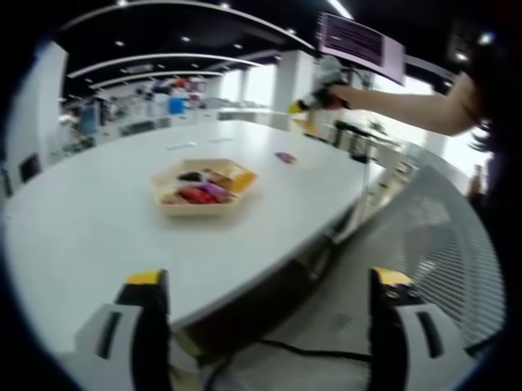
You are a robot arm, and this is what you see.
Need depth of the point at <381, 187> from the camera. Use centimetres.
243.3
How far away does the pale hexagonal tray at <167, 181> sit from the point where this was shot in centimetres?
32.1
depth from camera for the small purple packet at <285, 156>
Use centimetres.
54.4
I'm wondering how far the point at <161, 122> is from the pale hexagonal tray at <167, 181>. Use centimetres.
299.7
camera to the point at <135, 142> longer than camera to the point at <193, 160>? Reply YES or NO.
YES
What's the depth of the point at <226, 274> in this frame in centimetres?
17.9
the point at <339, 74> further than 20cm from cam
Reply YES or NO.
YES
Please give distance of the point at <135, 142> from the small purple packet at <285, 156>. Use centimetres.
75.8
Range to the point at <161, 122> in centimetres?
242.5
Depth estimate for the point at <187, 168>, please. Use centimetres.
37.2
